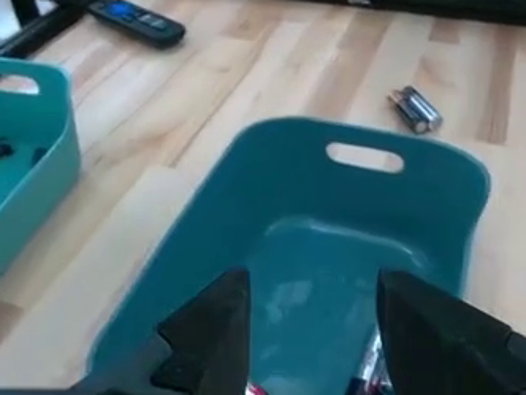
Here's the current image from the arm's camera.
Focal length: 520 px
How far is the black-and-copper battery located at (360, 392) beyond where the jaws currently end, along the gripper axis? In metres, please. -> 0.115 m
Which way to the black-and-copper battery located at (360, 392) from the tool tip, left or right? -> right
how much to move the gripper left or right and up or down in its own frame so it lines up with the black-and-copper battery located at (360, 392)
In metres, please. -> right by 0.038 m / down by 0.121 m
